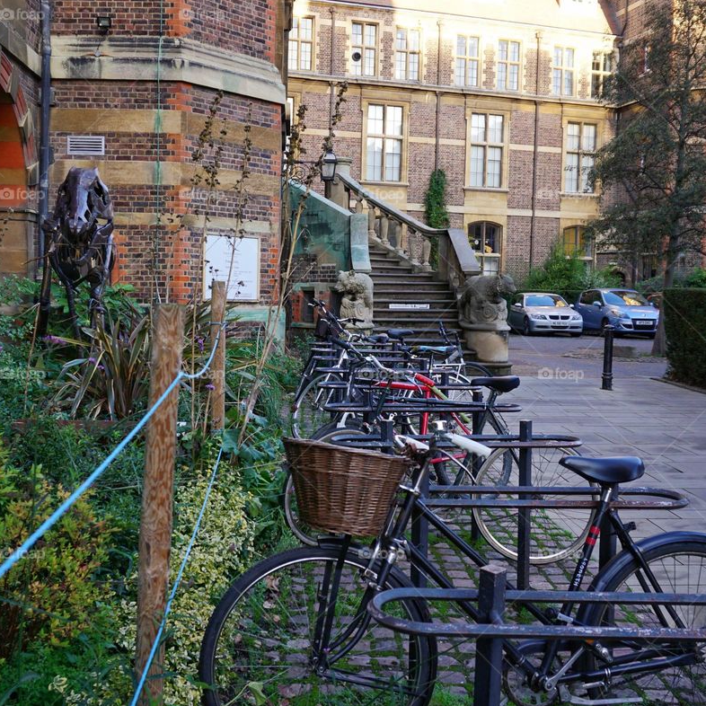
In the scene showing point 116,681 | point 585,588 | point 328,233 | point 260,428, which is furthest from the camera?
point 328,233

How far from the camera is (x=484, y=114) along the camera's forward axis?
33.3 m

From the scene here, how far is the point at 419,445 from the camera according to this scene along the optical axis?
3.12m

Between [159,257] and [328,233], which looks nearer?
[159,257]

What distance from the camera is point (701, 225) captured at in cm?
2208

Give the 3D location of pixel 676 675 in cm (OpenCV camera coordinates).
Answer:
(125, 124, 330)

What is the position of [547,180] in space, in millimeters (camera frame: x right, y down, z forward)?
(7657, -6806, 33845)

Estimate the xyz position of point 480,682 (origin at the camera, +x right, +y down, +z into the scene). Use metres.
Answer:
(0.33, 0.85, 2.21)

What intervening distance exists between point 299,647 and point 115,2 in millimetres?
9975

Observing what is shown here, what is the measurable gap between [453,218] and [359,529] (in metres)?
31.0

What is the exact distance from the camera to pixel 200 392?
5.64m

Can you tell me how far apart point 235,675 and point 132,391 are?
2.77 m

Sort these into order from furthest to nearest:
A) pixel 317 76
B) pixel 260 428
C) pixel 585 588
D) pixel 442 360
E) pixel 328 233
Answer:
pixel 317 76
pixel 328 233
pixel 442 360
pixel 260 428
pixel 585 588

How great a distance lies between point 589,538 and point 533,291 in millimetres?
29314

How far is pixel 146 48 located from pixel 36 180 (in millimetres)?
2148

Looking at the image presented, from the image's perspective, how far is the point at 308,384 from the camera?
800 centimetres

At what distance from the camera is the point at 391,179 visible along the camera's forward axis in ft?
107

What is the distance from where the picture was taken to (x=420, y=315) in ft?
54.9

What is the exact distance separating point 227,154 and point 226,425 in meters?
6.71

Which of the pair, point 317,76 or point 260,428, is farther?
point 317,76

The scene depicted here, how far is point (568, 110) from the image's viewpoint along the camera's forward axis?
3400cm

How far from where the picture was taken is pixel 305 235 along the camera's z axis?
16.8 meters

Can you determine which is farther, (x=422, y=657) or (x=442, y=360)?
(x=442, y=360)
